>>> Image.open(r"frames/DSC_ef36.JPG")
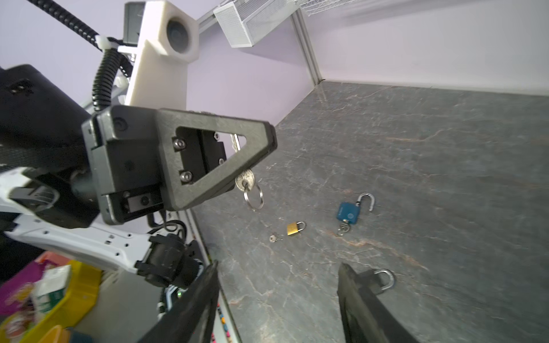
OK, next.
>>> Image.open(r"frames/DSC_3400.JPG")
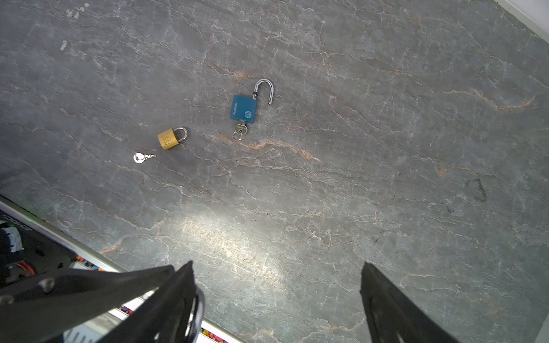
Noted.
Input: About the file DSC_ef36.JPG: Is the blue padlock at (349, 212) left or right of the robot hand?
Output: right
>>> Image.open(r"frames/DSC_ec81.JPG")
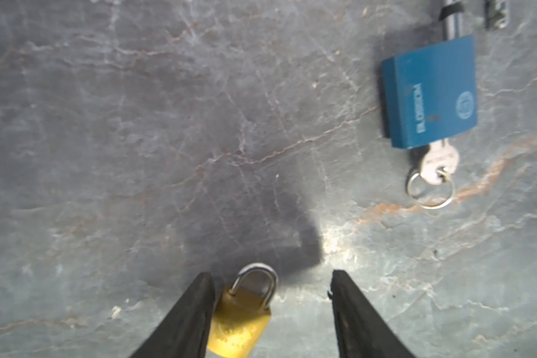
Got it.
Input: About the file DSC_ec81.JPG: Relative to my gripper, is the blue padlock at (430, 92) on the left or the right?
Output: right
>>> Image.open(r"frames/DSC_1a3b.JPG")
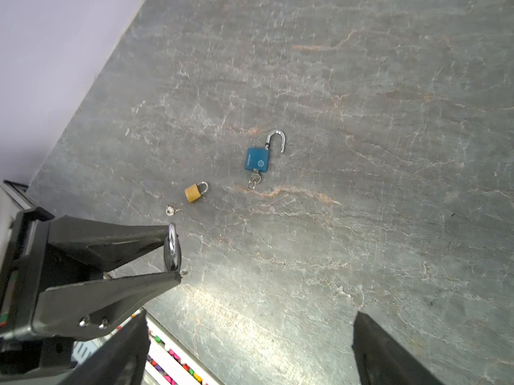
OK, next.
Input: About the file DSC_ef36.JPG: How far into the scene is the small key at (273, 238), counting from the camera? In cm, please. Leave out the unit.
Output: 45
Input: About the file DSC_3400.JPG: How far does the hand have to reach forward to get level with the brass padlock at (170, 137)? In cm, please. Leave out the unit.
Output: 22
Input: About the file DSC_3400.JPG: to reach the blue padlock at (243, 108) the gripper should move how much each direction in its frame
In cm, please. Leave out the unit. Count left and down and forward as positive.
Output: [5, -3, 25]
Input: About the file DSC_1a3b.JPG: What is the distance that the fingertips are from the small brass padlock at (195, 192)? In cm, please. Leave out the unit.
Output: 32
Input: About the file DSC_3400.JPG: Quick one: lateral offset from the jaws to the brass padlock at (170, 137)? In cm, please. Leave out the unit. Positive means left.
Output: 16
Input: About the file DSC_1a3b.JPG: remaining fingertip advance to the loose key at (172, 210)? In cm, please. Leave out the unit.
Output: 30
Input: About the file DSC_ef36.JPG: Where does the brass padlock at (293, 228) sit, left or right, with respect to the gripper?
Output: right
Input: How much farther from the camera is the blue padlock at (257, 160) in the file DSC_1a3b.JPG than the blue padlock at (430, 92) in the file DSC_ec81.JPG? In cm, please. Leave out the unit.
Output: 29
